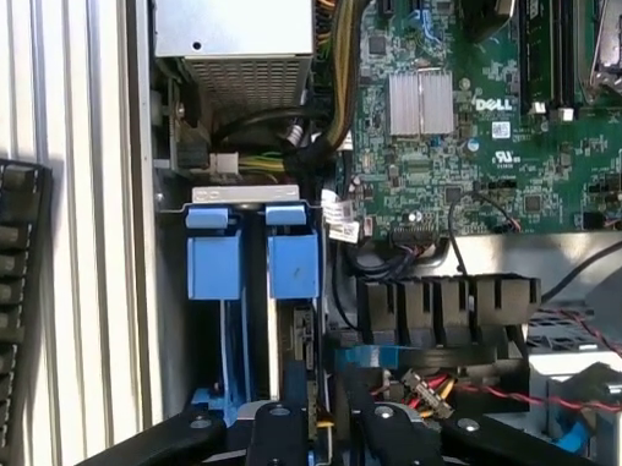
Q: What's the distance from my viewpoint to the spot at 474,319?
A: roughly 0.28 metres
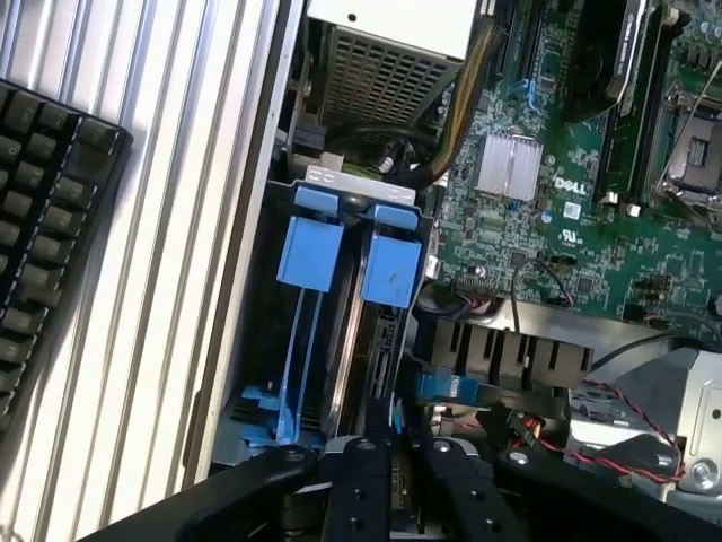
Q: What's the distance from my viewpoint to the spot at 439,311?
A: roughly 0.31 metres
